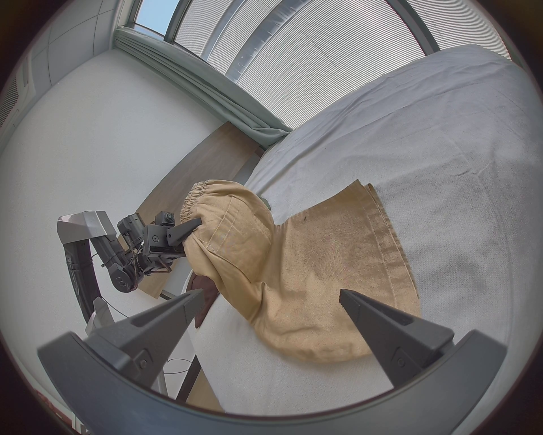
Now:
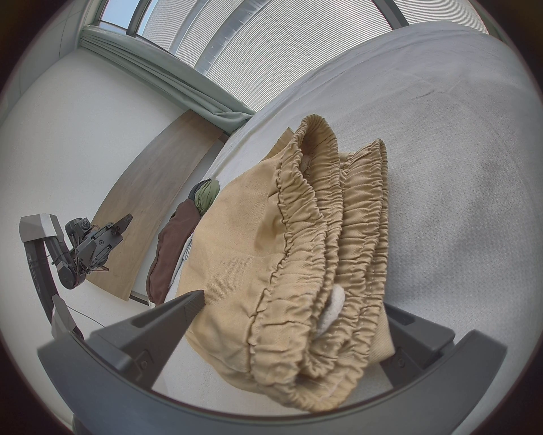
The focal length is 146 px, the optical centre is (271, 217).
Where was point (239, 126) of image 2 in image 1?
[275, 141]
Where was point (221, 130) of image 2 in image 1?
[257, 144]
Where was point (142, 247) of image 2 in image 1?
hidden
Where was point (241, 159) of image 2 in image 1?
[293, 184]
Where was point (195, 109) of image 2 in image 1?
[234, 122]
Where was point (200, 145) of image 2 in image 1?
[238, 157]
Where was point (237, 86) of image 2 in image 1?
[276, 103]
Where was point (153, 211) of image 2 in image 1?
hidden
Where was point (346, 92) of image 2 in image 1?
[398, 145]
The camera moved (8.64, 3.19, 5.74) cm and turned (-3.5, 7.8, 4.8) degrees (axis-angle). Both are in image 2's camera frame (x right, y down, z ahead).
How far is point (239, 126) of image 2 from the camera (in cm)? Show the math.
Same point in image 1: (275, 141)
Lens distortion: too large to triangulate
Estimated depth ≈ 109.6 cm
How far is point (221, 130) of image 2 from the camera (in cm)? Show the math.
Same point in image 1: (257, 144)
Lens distortion: too large to triangulate
Estimated depth ≈ 119.3 cm
